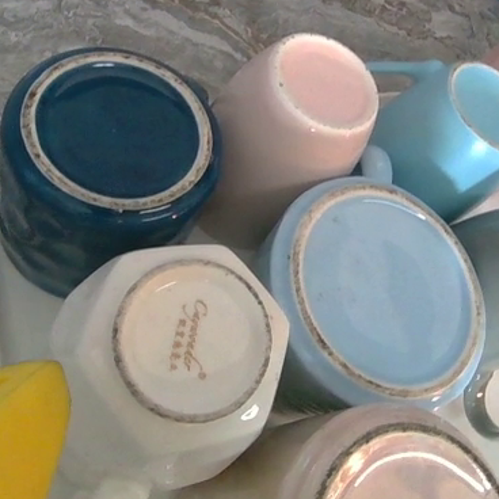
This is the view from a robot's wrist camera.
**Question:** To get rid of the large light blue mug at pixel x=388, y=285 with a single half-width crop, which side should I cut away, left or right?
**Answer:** Right

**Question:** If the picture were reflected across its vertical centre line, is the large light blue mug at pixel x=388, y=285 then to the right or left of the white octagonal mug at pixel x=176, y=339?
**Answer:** Left

